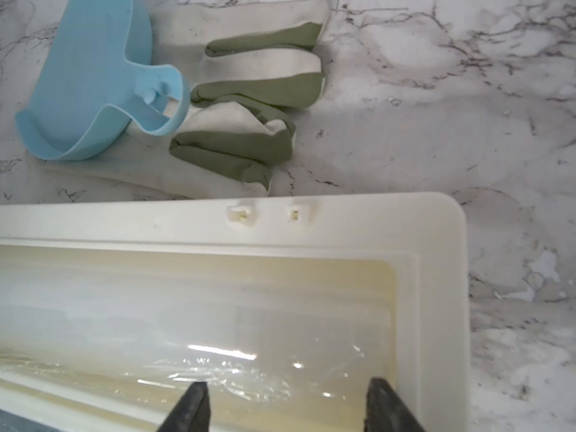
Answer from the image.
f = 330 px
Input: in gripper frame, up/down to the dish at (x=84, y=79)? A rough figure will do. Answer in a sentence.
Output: According to the wrist camera, the dish at (x=84, y=79) sits relative to the claw's center line at 6 centimetres up.
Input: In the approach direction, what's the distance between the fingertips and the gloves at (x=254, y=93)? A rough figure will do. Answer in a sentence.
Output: The gloves at (x=254, y=93) lie ahead of the gripper tips, along the gripper axis, by 15 centimetres.
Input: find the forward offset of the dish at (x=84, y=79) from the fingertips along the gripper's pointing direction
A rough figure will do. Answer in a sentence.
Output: The along-axis distance from the fingertips to the dish at (x=84, y=79) works out to 22 centimetres.
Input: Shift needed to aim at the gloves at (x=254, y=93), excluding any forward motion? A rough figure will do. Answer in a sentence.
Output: To line the gripper up with the gloves at (x=254, y=93), it should move 2 centimetres left and 6 centimetres up.
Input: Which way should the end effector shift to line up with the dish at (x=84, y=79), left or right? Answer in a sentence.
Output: From the hand's current position, the dish at (x=84, y=79) is to the left.
